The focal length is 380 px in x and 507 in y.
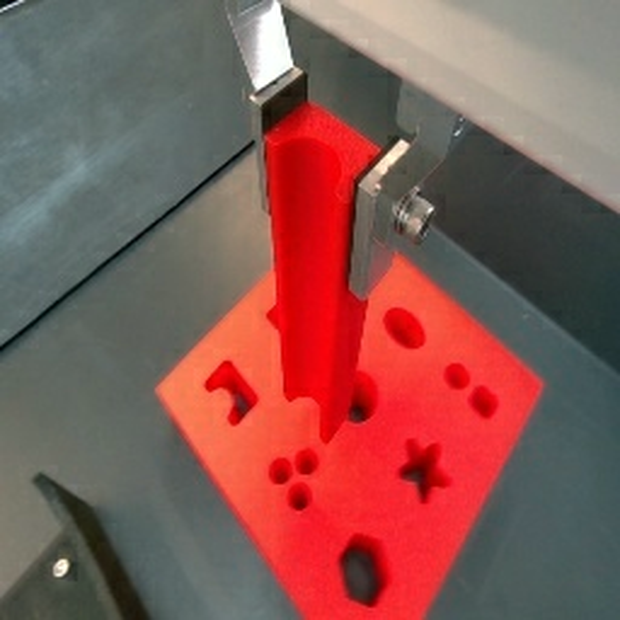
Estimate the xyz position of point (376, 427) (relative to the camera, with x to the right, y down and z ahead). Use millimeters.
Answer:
(58, 69, 297)

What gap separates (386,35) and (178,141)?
432mm

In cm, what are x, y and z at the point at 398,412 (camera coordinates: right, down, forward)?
(7.6, 6.2, 30.2)

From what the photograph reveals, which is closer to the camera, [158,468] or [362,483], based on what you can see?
[362,483]

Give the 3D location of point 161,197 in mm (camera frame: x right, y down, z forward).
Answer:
(-171, -102, 453)

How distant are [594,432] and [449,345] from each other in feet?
0.51

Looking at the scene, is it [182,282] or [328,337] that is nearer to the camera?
[328,337]

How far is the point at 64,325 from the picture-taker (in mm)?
394

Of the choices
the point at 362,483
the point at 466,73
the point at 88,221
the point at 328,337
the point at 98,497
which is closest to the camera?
the point at 466,73

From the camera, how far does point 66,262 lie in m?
0.41

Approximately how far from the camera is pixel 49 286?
399 mm

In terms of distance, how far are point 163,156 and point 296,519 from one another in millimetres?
354

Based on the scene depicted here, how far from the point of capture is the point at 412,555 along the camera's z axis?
0.846 ft

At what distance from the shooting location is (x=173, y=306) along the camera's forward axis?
1.324ft

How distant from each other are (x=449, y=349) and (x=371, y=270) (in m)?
0.23

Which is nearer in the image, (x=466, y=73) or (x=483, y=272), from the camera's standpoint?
(x=466, y=73)

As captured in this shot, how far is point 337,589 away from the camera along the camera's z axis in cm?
25.0

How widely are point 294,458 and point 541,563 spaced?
209 millimetres

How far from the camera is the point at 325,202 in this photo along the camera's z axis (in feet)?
0.45

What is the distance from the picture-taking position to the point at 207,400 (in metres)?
0.31

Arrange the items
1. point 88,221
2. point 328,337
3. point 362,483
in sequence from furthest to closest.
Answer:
point 88,221, point 362,483, point 328,337

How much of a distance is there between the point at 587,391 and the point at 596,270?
0.09 meters

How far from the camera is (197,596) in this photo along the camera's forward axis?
29.0 cm
